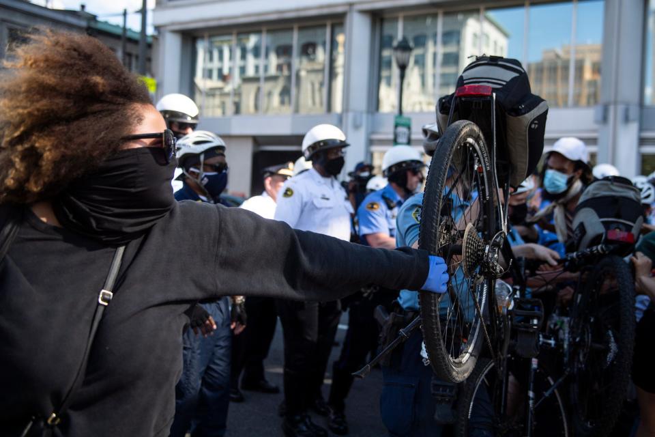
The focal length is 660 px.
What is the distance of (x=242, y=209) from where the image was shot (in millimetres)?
2016

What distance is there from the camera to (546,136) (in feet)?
59.0

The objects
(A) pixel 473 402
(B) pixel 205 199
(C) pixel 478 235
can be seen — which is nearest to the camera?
(C) pixel 478 235

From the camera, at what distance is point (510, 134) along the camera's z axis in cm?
280

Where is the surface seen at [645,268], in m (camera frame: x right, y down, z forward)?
(1.74, 0.28, 3.62)

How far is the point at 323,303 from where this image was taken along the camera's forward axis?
15.7 feet

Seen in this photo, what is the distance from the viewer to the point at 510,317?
3.05 metres

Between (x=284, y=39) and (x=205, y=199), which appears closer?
(x=205, y=199)

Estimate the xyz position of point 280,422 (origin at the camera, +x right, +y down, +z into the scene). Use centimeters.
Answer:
(-37, 160, 517)

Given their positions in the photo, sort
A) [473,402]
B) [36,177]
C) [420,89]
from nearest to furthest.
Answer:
[36,177], [473,402], [420,89]

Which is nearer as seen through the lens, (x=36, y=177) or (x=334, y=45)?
(x=36, y=177)

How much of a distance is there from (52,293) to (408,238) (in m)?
1.79

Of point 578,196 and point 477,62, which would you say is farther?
point 578,196

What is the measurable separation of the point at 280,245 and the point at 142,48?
18067 mm

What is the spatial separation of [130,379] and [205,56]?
24.0 meters

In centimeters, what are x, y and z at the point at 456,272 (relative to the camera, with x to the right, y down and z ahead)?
(49, 21, 250)

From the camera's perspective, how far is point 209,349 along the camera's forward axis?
3791 mm

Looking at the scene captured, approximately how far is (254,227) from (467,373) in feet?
3.50

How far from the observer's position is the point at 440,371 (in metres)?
2.23

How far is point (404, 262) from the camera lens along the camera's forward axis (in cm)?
207

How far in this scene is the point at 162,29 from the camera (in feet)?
80.2

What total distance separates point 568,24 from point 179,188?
17.0m

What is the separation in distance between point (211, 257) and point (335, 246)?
396mm
